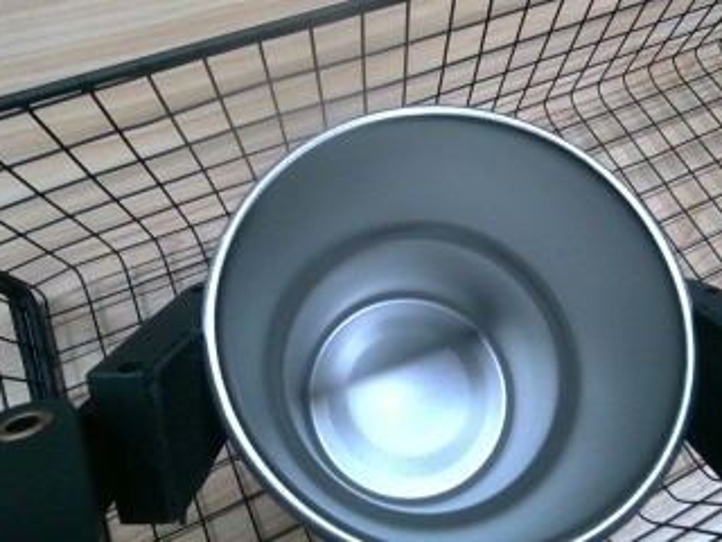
point (659, 285) z-depth (centimetres)	7.1
point (632, 89) z-depth (centimetres)	19.9
the silver metal cup at pixel (447, 328) z-depth (centimetres)	11.6
point (637, 254) z-depth (centimetres)	7.3
point (522, 362) z-depth (centimetres)	10.3
point (217, 147) z-depth (centimetres)	19.1
closest between point (558, 62) and point (425, 378)	point (425, 378)
